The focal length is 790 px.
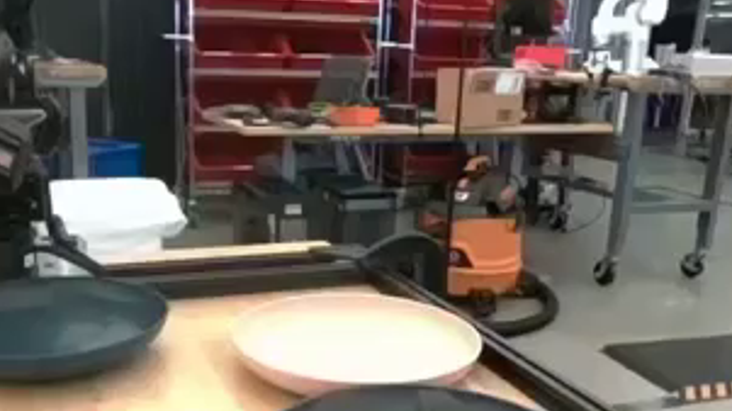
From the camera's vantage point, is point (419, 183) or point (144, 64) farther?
point (144, 64)

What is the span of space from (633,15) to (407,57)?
1.232m

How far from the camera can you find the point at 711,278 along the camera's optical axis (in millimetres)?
3865

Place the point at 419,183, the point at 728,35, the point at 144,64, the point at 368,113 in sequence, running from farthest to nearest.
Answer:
the point at 728,35 → the point at 144,64 → the point at 419,183 → the point at 368,113

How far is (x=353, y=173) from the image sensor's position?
3.402m

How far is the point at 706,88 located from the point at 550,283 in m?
1.078

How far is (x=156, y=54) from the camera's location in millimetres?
3916

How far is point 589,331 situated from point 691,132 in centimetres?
366.5

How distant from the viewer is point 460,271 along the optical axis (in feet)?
10.484

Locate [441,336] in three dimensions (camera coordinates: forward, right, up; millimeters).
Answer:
(652, 61, -109)

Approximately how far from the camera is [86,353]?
523 millimetres

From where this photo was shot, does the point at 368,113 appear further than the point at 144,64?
No

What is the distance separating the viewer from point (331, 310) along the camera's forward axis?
71.4cm

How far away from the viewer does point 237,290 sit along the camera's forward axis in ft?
2.471

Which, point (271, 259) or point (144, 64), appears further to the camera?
point (144, 64)

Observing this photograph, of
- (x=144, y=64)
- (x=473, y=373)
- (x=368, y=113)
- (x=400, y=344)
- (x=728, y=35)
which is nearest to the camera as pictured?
(x=473, y=373)

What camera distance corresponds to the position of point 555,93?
3732 millimetres

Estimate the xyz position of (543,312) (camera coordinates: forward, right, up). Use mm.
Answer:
(3228, 711, -439)

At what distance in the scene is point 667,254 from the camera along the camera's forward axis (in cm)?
427.5

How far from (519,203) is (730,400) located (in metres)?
1.206

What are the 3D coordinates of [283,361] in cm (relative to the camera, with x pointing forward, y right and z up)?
(60.1, -6.5, -12.1)

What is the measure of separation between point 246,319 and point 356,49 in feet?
11.772

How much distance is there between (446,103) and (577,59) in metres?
0.836
